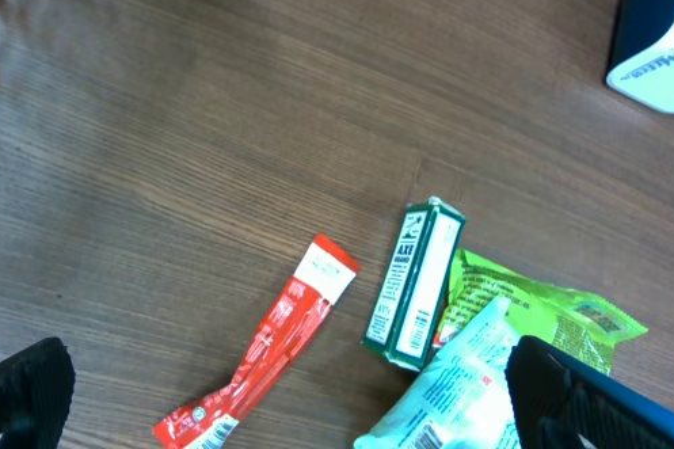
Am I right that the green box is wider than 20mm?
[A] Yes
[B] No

[A] Yes

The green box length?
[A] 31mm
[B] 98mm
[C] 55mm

[B] 98mm

